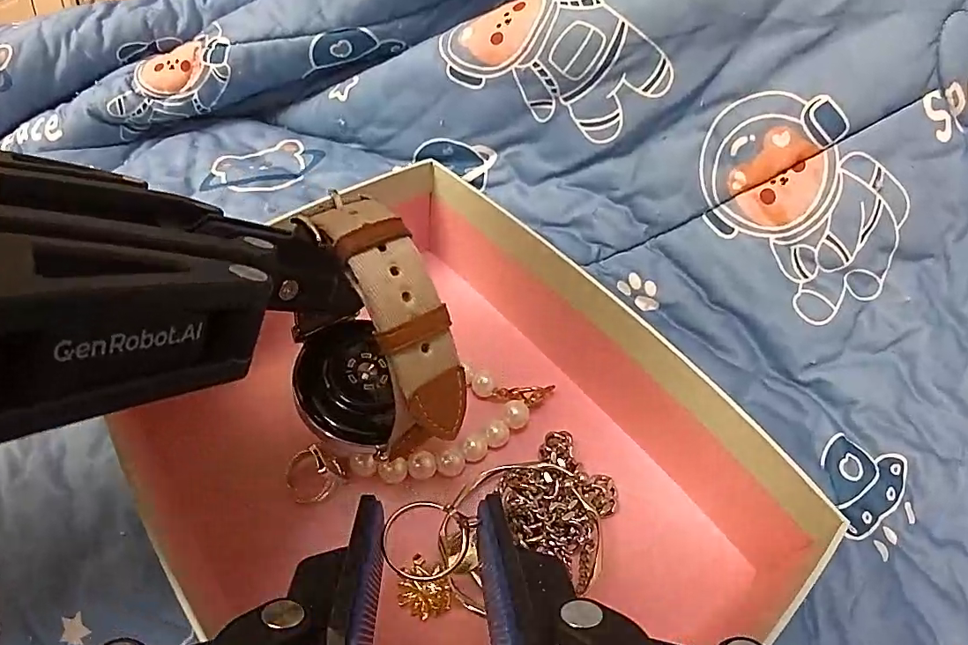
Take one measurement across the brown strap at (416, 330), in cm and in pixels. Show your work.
Real size ≈ 1.6 cm
Edges: (381, 347), (449, 316)
Size in pixels = √((449 - 381)² + (347 - 316)²) = 75 px
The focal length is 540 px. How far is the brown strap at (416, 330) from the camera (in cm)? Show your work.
Depth = focal length × real size / size in pixels = 540 × 1.6 / 75 = 11.5 cm
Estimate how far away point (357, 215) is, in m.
0.116
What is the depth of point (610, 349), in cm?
17.4
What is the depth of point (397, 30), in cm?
26.1
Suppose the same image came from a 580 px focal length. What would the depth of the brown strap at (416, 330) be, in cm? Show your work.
Depth = focal length × real size / size in pixels = 580 × 1.6 / 75 = 12.4 cm
